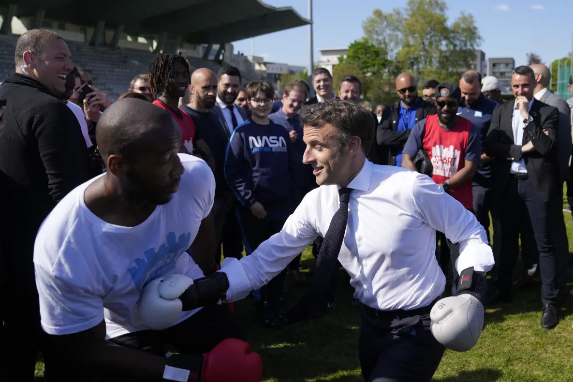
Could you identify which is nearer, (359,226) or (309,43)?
(359,226)

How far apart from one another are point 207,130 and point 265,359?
217cm

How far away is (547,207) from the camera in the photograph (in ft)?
15.4

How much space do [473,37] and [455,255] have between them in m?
49.3

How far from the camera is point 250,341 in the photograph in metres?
4.45

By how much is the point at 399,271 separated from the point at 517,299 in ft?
11.1

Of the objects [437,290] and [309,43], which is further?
[309,43]

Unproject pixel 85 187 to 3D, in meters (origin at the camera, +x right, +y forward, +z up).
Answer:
(-0.82, 2.15, 0.01)

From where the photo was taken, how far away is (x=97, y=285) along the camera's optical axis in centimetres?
210

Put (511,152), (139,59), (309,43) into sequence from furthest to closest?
(139,59)
(309,43)
(511,152)

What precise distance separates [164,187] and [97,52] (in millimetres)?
27874

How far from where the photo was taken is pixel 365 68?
2395 inches

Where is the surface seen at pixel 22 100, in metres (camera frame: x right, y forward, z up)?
(-1.50, 2.98, 0.51)

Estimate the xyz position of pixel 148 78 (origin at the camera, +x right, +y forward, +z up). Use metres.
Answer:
(-1.14, 4.32, 0.93)

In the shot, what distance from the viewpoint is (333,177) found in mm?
2537

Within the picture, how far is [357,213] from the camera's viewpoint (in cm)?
257

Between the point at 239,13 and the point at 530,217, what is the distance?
1176 inches

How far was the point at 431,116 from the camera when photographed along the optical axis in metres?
5.05

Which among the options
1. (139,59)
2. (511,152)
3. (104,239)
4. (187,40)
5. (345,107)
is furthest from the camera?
(187,40)

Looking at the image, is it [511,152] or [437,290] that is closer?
[437,290]

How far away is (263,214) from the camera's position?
4762mm

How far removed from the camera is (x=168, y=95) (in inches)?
166

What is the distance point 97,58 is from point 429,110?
939 inches
